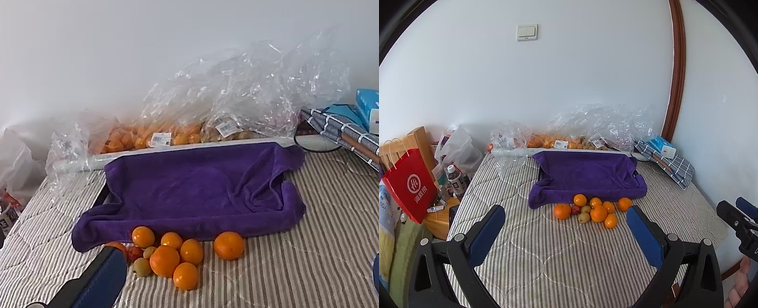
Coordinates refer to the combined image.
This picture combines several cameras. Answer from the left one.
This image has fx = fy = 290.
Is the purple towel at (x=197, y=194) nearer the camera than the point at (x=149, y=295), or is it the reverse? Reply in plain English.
Between the point at (x=149, y=295) and the purple towel at (x=197, y=194), the nearer to the camera turns out to be the point at (x=149, y=295).

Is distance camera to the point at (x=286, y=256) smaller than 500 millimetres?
yes

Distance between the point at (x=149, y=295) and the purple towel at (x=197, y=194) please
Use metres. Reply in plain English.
The distance of the point at (x=149, y=295) from the purple towel at (x=197, y=194) is about 0.206 metres.

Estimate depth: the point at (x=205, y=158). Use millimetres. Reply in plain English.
From where the picture was taken, the point at (x=205, y=158) is about 580 millimetres away.

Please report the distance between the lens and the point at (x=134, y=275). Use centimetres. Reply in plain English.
From the lens, the point at (x=134, y=275) is about 38.5 centimetres away.

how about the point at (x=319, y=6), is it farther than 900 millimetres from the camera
no

